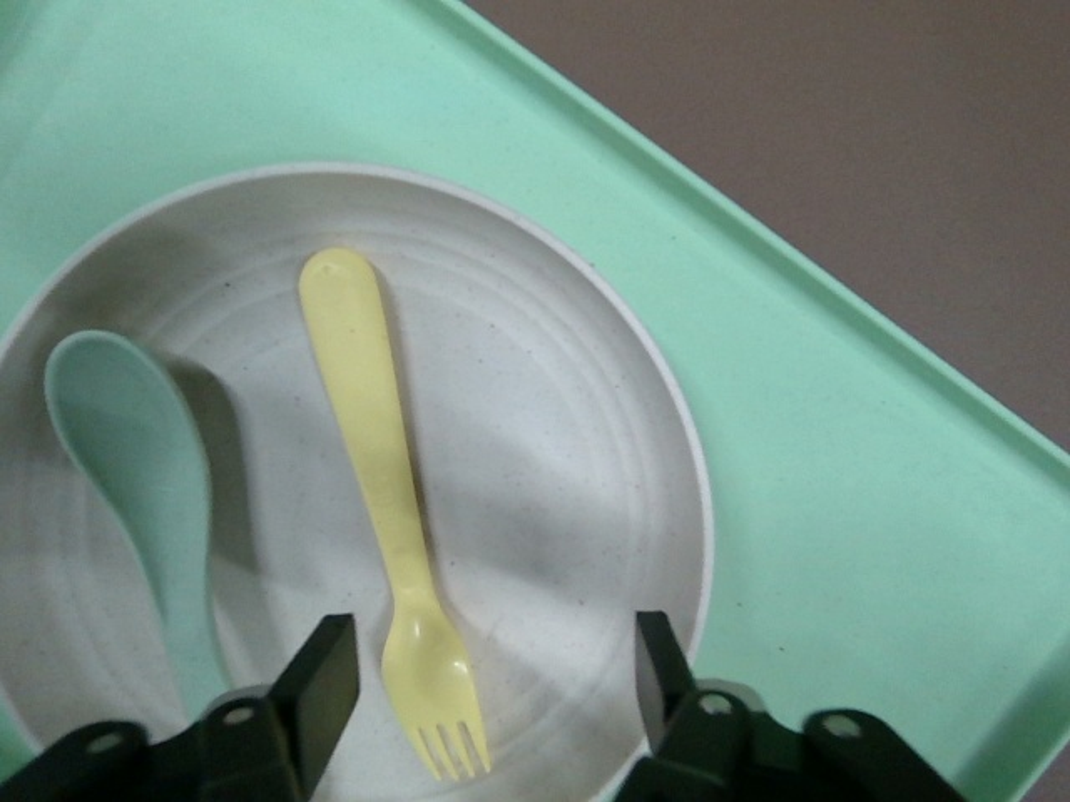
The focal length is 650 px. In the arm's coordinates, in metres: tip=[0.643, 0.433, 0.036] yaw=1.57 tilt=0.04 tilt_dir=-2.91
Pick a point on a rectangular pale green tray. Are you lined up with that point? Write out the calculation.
Rectangular pale green tray: pixel (893, 510)
Going straight down, the gripper lands at: (503, 593)
Error right in the picture: about 0.119 m
Error up in the picture: about 0.023 m
Picture right, in the arm's axes = (cos(yaw), sin(yaw)) = (cos(1.57), sin(1.57)) = (0.001, 1.000)
Picture up, in the arm's axes = (-sin(yaw), cos(yaw)) = (-1.000, 0.001)
Move = error right * picture right + error up * picture up = 0.119 * (0.001, 1.000) + 0.023 * (-1.000, 0.001) = (-0.023, 0.119) m
New position = tip + move = (0.643, 0.433) + (-0.023, 0.119) = (0.620, 0.552) m
Distance to move = sqrt((-0.023)^2 + 0.119^2) = 0.121 m
Lined up (within 0.02 m)? 0.121 >= 0.02, so no
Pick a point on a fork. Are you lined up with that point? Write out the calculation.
Fork: pixel (428, 680)
Going straight down, the gripper lands at: (503, 593)
Error right in the picture: about -0.022 m
Error up in the picture: about -0.025 m
Picture right, in the arm's axes = (cos(yaw), sin(yaw)) = (cos(1.57), sin(1.57)) = (0.001, 1.000)
Picture up, in the arm's axes = (-sin(yaw), cos(yaw)) = (-1.000, 0.001)
Move = error right * picture right + error up * picture up = -0.022 * (0.001, 1.000) + (-0.025) * (-1.000, 0.001) = (0.025, -0.022) m
New position = tip + move = (0.643, 0.433) + (0.025, -0.022) = (0.668, 0.411) m
Distance to move = sqrt(0.025^2 + (-0.022)^2) = 0.033 m
Lined up (within 0.02 m)? 0.033 >= 0.02, so no
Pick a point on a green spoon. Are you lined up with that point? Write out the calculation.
Green spoon: pixel (124, 425)
Going straight down, the gripper lands at: (503, 593)
Error right in the picture: about -0.096 m
Error up in the picture: about 0.055 m
Picture right, in the arm's axes = (cos(yaw), sin(yaw)) = (cos(1.57), sin(1.57)) = (0.001, 1.000)
Picture up, in the arm's axes = (-sin(yaw), cos(yaw)) = (-1.000, 0.001)
Move = error right * picture right + error up * picture up = -0.096 * (0.001, 1.000) + 0.055 * (-1.000, 0.001) = (-0.055, -0.096) m
New position = tip + move = (0.643, 0.433) + (-0.055, -0.096) = (0.588, 0.337) m
Distance to move = sqrt((-0.055)^2 + (-0.096)^2) = 0.111 m
Lined up (within 0.02 m)? 0.111 >= 0.02, so no
